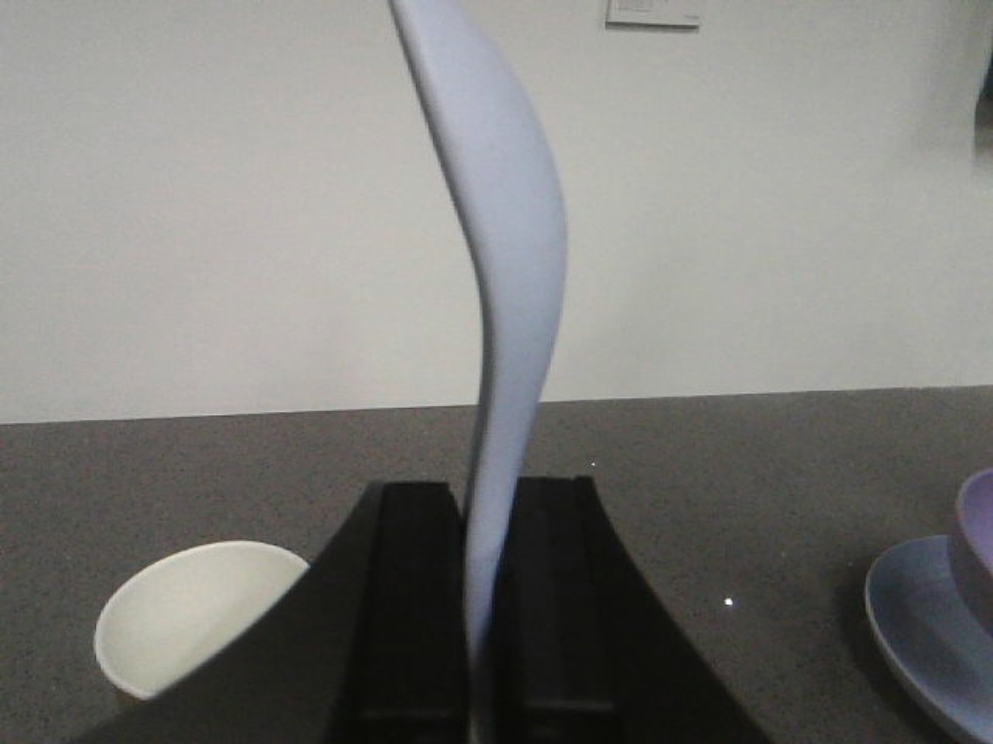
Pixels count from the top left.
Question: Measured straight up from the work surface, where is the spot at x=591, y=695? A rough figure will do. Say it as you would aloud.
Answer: twelve inches

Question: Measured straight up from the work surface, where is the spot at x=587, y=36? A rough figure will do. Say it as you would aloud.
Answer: thirteen inches

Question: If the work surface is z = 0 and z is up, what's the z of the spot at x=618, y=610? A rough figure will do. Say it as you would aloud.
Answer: twelve inches

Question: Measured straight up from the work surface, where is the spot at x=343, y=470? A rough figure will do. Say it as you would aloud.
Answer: zero inches

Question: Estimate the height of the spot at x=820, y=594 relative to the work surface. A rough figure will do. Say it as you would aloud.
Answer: zero inches

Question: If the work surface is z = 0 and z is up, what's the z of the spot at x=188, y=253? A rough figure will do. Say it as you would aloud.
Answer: six inches

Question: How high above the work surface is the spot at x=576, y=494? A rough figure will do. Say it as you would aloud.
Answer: twelve inches

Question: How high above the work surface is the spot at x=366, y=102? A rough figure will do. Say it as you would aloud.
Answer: eleven inches

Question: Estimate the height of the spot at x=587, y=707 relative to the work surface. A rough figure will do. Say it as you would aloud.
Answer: twelve inches

